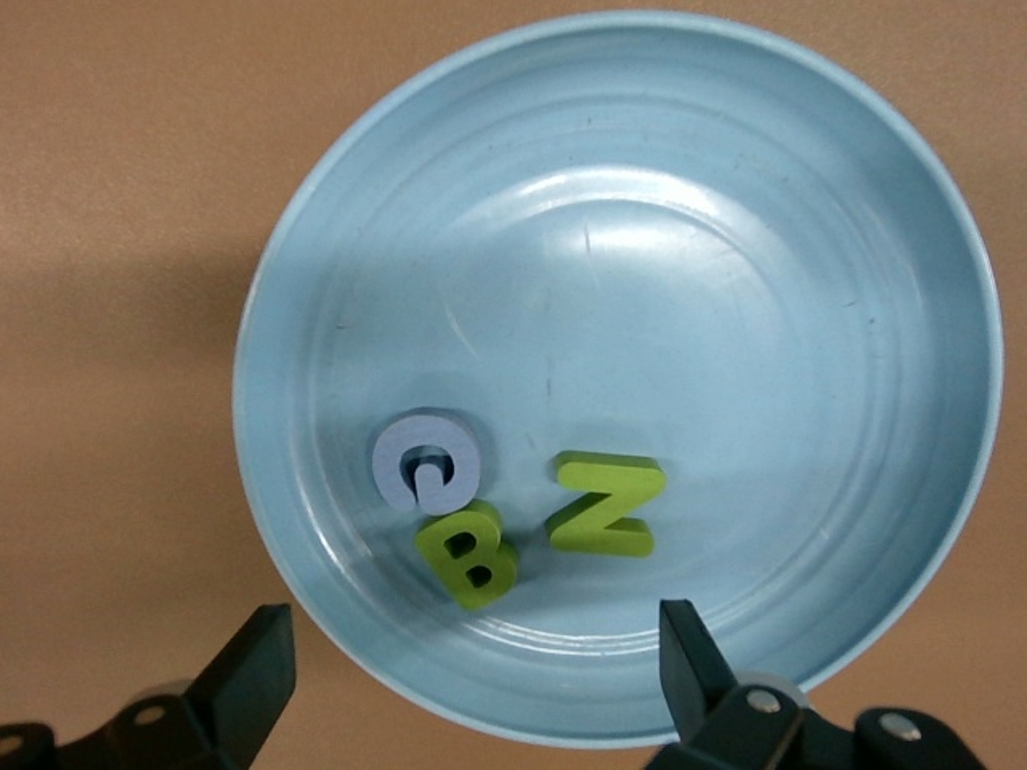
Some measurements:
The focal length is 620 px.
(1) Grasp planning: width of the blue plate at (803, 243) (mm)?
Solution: My estimate is 194 millimetres.
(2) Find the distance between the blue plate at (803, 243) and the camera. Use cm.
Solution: Estimated at 16.7 centimetres.
